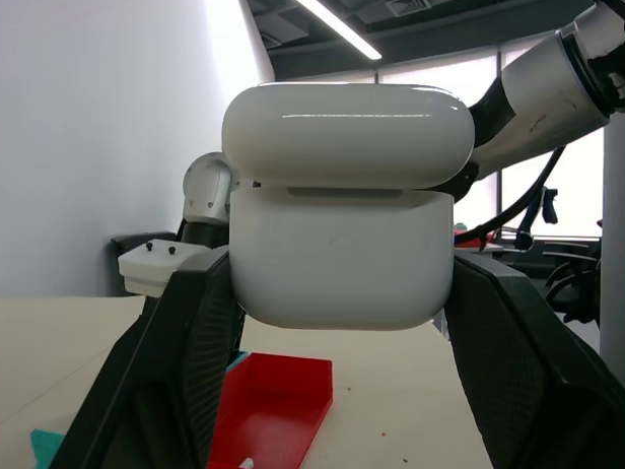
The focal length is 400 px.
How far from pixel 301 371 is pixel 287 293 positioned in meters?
0.296

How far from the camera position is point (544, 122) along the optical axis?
0.266 meters

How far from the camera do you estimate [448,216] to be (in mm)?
88

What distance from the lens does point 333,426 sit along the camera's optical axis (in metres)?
0.331

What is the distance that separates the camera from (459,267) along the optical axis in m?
0.088

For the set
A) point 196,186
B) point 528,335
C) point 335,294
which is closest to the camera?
point 528,335

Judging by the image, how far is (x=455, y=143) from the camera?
7.5 cm

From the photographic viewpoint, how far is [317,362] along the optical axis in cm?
35.8

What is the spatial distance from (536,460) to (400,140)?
5.9 centimetres

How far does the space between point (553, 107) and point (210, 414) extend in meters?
0.281

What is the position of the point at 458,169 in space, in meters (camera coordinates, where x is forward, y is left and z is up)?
(0.080, -0.029, 0.013)

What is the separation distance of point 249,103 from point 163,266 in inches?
8.13

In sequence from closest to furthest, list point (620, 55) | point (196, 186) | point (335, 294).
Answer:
1. point (335, 294)
2. point (620, 55)
3. point (196, 186)

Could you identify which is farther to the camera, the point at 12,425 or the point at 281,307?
the point at 12,425

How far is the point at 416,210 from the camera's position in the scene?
0.277 ft

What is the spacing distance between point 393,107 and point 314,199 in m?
0.025

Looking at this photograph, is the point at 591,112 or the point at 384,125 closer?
the point at 384,125

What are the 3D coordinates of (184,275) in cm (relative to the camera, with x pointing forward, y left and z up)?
(7.7, 2.5, -0.8)

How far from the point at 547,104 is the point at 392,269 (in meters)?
0.241

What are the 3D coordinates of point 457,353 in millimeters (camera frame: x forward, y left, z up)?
(89, -32, -27)

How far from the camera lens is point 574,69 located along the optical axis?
0.807 feet

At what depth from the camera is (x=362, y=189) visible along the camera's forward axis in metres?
0.086
